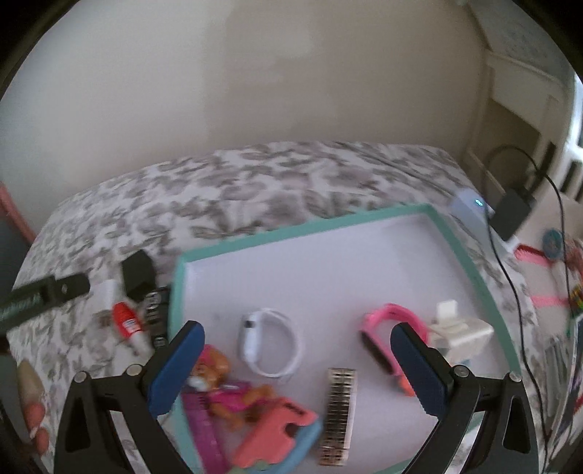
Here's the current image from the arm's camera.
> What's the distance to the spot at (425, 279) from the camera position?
about 7.9 in
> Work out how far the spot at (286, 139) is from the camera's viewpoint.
about 16.8 in
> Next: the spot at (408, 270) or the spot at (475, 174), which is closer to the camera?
the spot at (408, 270)
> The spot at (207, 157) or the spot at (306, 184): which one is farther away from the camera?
the spot at (207, 157)
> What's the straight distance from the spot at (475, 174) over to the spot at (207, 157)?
about 23.0 in
